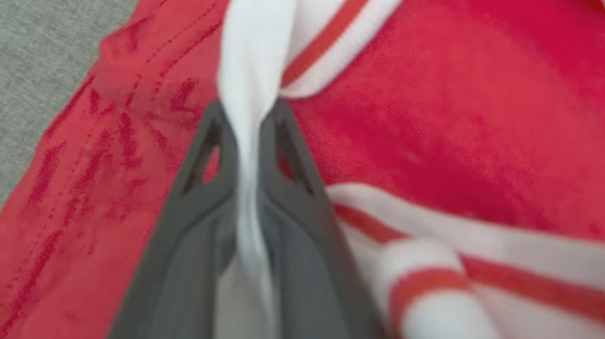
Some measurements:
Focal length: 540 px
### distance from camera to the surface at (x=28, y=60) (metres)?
It's 0.146 metres away.

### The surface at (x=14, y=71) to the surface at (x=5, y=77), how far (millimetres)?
Approximately 3 millimetres.

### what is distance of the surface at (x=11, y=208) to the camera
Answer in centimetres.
Somewhere near 13.6 centimetres.

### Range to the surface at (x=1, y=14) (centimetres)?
Approximately 14.7 centimetres.

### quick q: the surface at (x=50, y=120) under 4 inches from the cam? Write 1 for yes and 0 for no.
0

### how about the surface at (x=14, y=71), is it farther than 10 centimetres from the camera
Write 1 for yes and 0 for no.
1

